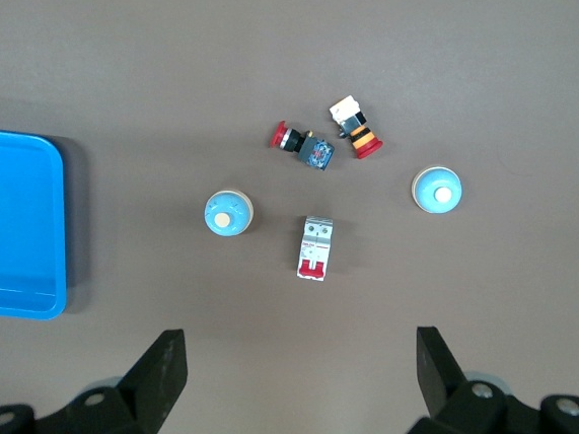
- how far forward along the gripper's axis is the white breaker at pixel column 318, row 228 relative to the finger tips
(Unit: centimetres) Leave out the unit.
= 34.3
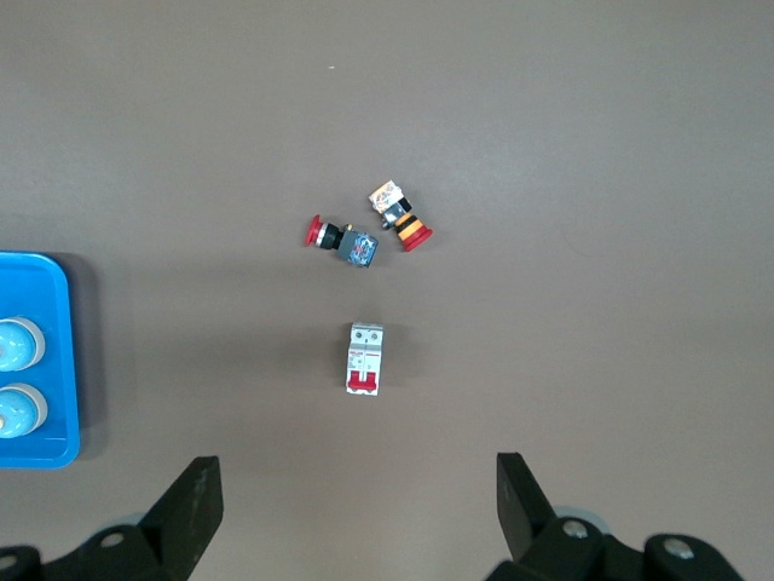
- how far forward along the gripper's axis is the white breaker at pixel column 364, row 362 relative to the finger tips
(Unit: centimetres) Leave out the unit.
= 33.9
